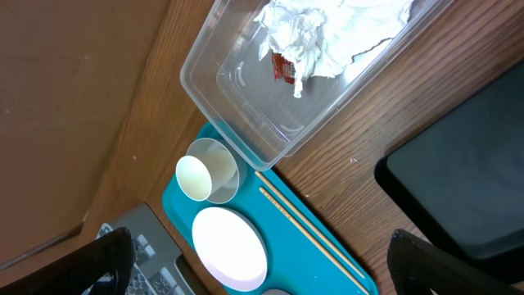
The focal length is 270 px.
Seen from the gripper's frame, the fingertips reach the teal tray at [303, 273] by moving 76 mm to the right, 332 mm down and 265 mm forward.
